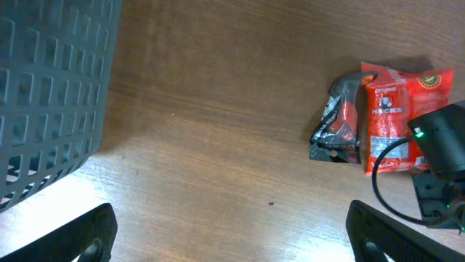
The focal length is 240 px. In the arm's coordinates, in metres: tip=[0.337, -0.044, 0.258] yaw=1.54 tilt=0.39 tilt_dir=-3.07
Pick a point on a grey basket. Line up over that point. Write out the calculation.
Grey basket: pixel (59, 32)
Spot straight below the gripper: (240, 142)
Gap right in the image ≈ -0.174 m
Gap up in the image ≈ 0.120 m
Image right, in the arm's axes = (cos(yaw), sin(yaw)) = (cos(1.54), sin(1.54)) = (0.031, 1.000)
Image up, in the arm's axes = (-sin(yaw), cos(yaw)) = (-1.000, 0.031)
Move = gap right × image right + gap up × image up = -0.174 × (0.031, 1.000) + 0.120 × (-1.000, 0.031) = (-0.125, -0.170) m
New position = tip + move = (0.337, -0.044) + (-0.125, -0.170) = (0.212, -0.214) m
Distance to move = √((-0.125)² + (-0.170)²) = 0.211 m
Lined up already (within 0.02 m)? 0.211 ≥ 0.02, so no
